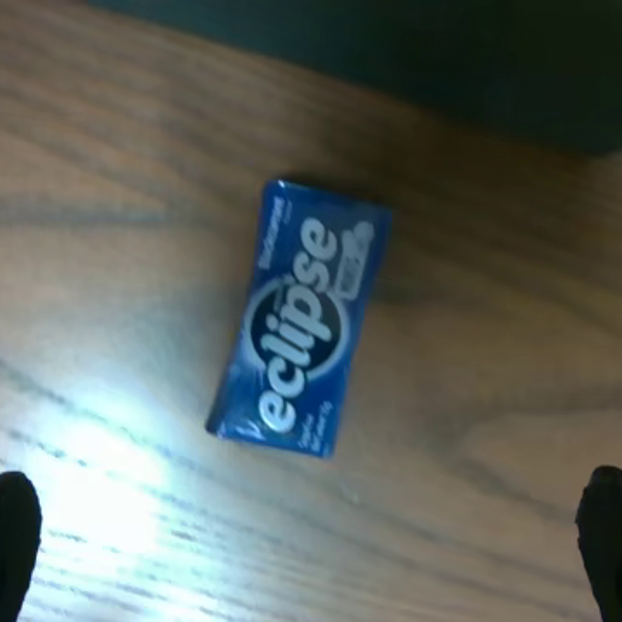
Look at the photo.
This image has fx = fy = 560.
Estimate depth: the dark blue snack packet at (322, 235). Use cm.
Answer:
Maybe 16 cm.
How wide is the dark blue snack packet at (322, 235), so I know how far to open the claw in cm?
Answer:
roughly 3 cm
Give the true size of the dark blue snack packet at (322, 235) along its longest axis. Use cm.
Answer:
Looks like 8 cm.
